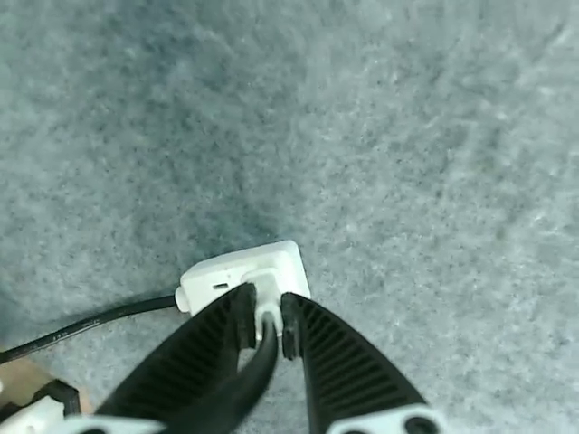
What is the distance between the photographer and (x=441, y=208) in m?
0.172

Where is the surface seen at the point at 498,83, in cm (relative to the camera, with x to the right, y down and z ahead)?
(7.9, -5.3, 16.2)

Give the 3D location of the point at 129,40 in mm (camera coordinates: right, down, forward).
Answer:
(-69, -72, 166)

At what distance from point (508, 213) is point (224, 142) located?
12.2cm

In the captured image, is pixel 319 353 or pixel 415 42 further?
pixel 415 42

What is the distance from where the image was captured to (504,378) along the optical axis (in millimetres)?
184

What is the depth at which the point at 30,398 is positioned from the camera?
19.9 cm

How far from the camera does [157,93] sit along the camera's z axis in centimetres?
17.0

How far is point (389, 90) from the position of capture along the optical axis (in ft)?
0.541

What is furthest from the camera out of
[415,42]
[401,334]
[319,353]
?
[401,334]

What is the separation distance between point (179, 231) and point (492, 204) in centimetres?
13.4

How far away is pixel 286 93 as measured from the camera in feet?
0.549

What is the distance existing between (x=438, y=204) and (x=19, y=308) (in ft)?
0.642

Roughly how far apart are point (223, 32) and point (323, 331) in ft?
0.409

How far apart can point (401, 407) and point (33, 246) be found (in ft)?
0.581

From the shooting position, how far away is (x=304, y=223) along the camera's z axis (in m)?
0.176

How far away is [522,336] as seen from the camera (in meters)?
0.180

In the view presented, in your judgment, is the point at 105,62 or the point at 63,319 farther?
the point at 63,319

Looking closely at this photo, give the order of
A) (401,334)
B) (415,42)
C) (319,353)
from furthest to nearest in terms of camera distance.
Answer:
(401,334)
(415,42)
(319,353)

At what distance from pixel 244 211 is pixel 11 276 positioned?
113mm

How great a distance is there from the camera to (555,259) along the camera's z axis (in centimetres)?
17.3

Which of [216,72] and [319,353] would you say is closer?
[319,353]

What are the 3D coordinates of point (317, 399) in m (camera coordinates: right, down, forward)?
(0.004, 0.038, 0.085)
